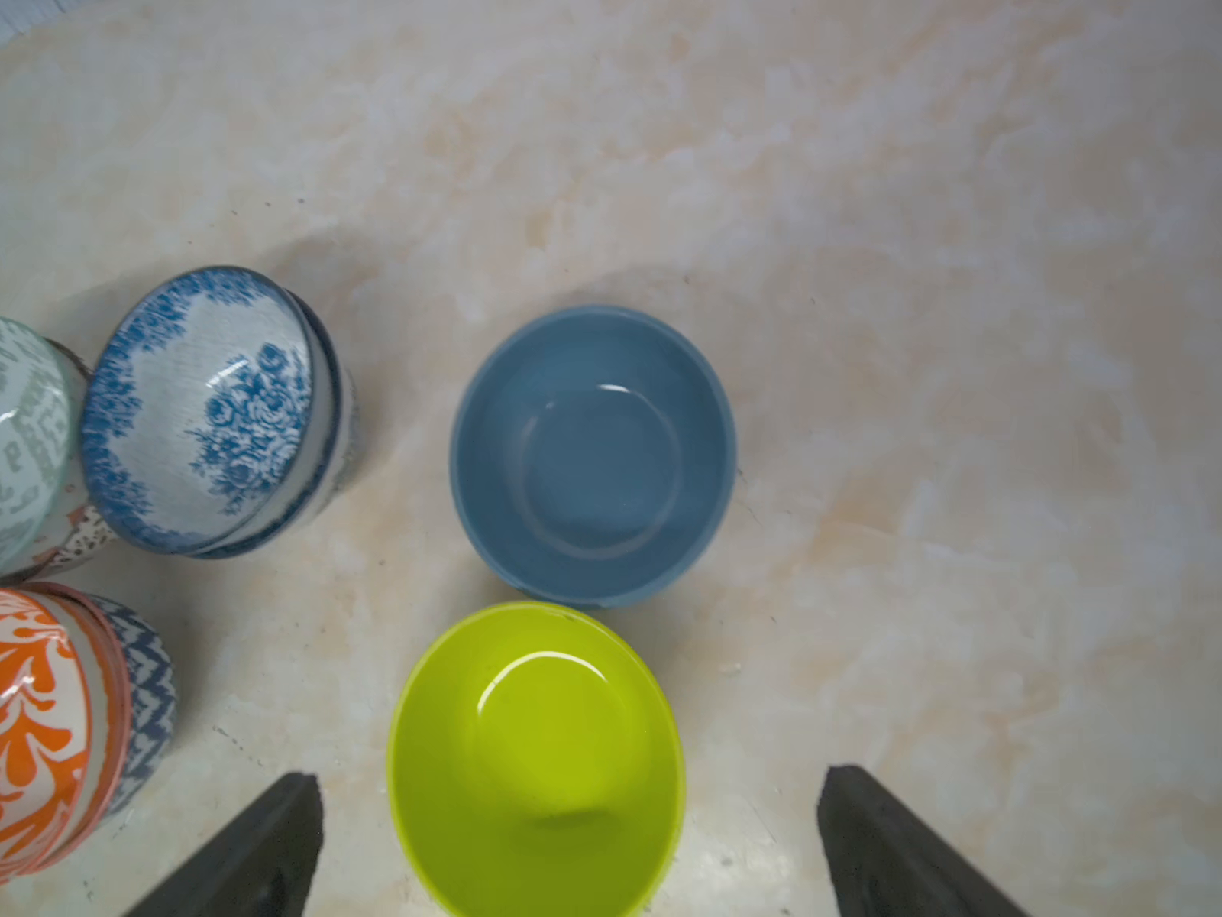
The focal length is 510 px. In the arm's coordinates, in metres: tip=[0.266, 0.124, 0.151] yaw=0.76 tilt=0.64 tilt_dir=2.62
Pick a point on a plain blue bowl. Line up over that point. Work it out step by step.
Plain blue bowl: at (593, 458)
Where the gripper would land: (624, 663)
Gap right in the picture ≈ -0.017 m
Gap up in the picture ≈ 0.080 m
Picture right, in the arm's axes = (cos(yaw), sin(yaw)) = (cos(0.76), sin(0.76)) = (0.725, 0.689)
Picture up, in the arm's axes = (-sin(yaw), cos(yaw)) = (-0.689, 0.725)
Move = gap right × picture right + gap up × picture up = -0.017 × (0.725, 0.689) + 0.080 × (-0.689, 0.725) = (-0.067, 0.046) m
New position = tip + move = (0.266, 0.124) + (-0.067, 0.046) = (0.199, 0.170) m
Distance to move = √((-0.067)² + 0.046²) = 0.081 m
Lined up to begin with (within 0.02 m)? 0.081 ≥ 0.02, so no
